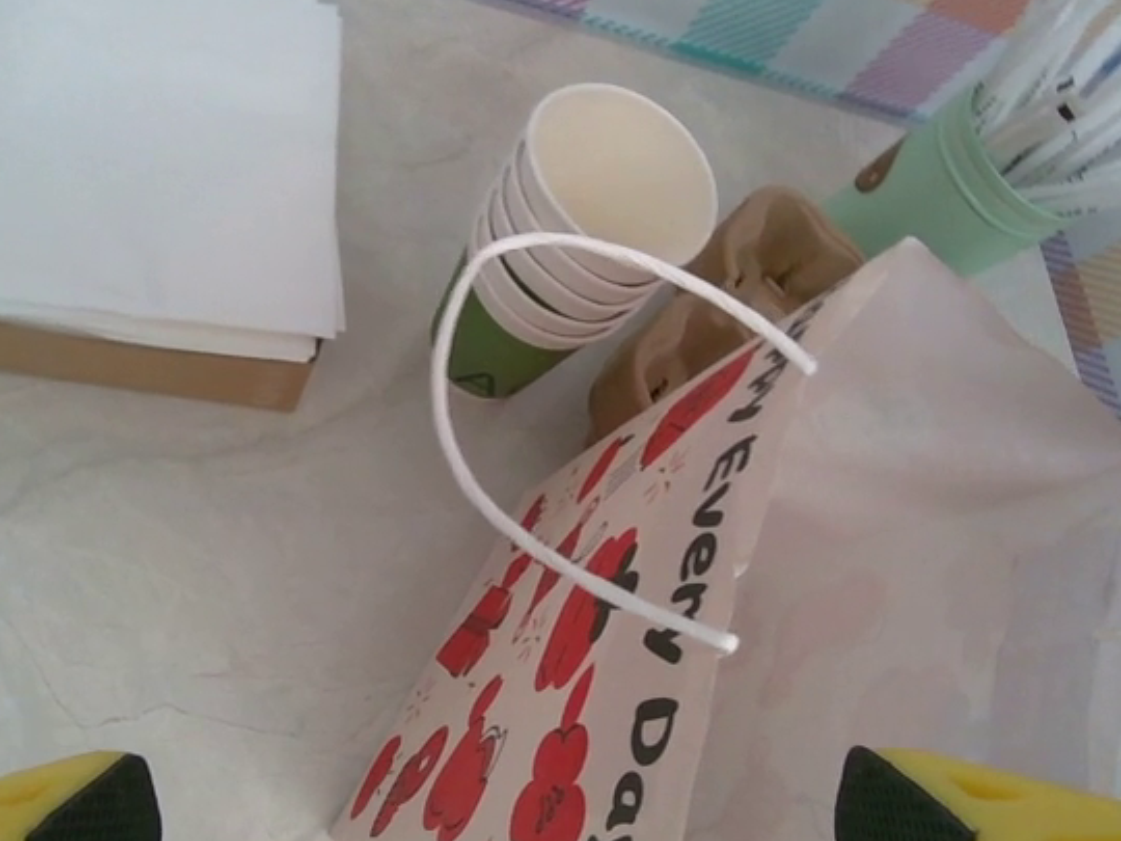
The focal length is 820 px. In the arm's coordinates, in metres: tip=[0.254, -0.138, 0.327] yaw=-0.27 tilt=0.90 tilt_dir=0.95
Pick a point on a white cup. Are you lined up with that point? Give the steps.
White cup: pixel (611, 169)
Spot straight below the gripper: (211, 799)
Error right in the picture ≈ 0.123 m
Error up in the picture ≈ 0.258 m
Picture right, in the arm's axes = (cos(yaw), sin(yaw)) = (cos(-0.27), sin(-0.27)) = (0.964, -0.267)
Picture up, in the arm's axes = (-sin(yaw), cos(yaw)) = (0.267, 0.964)
Move = error right · picture right + error up · picture up = 0.123 · (0.964, -0.267) + 0.258 · (0.267, 0.964) = (0.187, 0.216) m
New position = tip + move = (0.254, -0.138) + (0.187, 0.216) = (0.441, 0.078) m
Length of the move = √(0.187² + 0.216²) = 0.286 m
Lined up (within 0.02 m)? 0.286 ≥ 0.02, so no
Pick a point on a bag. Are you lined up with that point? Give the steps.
Bag: pixel (939, 586)
Spot straight below the gripper: (211, 799)
Error right in the picture ≈ 0.218 m
Error up in the picture ≈ 0.069 m
Picture right, in the arm's axes = (cos(yaw), sin(yaw)) = (cos(-0.27), sin(-0.27)) = (0.964, -0.267)
Picture up, in the arm's axes = (-sin(yaw), cos(yaw)) = (0.267, 0.964)
Move = error right · picture right + error up · picture up = 0.218 · (0.964, -0.267) + 0.069 · (0.267, 0.964) = (0.229, 0.008) m
New position = tip + move = (0.254, -0.138) + (0.229, 0.008) = (0.483, -0.130) m
Length of the move = √(0.229² + 0.008²) = 0.229 m
Lined up (within 0.02 m)? 0.229 ≥ 0.02, so no
